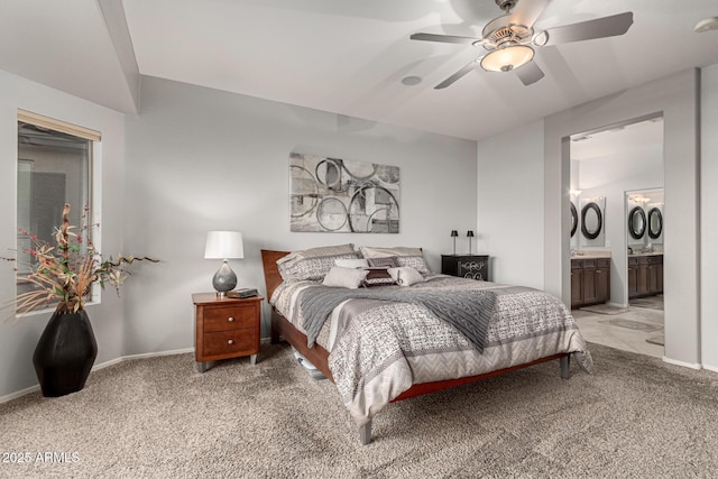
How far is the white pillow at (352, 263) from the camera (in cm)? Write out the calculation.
Edges: (334, 263), (367, 263)
Physical size ≈ 35.4 cm
Size in the image = 367 - 334 = 33 px
Focal length ≈ 340 px
Depth = focal length · physical size / size in the image = 340 · 35.4 / 33 = 364.7 cm
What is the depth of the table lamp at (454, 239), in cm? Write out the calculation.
Edges: (454, 229), (454, 255)
Physical size ≈ 38.5 cm
Size in the image = 255 - 229 = 26 px
Depth = focal length · physical size / size in the image = 340 · 38.5 / 26 = 503.5 cm
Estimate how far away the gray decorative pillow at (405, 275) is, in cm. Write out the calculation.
Edges: (391, 278), (422, 275)
Physical size ≈ 30.7 cm
Size in the image = √((422 - 391)² + (278 - 275)²) = 31 px
Depth = focal length · physical size / size in the image = 340 · 30.7 / 31 = 336.7 cm
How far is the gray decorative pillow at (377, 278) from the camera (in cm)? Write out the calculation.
Edges: (363, 283), (395, 281)
Physical size ≈ 30.7 cm
Size in the image = √((395 - 363)² + (283 - 281)²) = 32 px
Depth = focal length · physical size / size in the image = 340 · 30.7 / 32 = 326.2 cm
